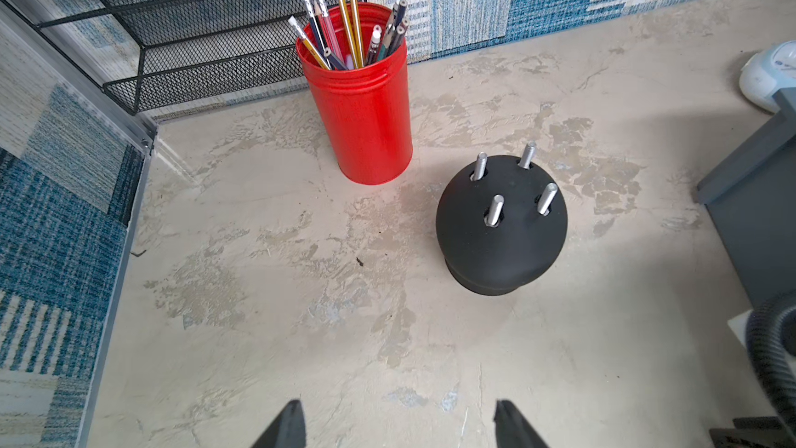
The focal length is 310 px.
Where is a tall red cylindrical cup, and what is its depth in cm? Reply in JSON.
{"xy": [360, 98], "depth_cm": 29.5}
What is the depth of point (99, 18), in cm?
39.0
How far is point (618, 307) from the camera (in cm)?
30.9
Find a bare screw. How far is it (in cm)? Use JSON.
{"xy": [491, 219], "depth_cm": 23.6}
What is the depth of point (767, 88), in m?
0.386
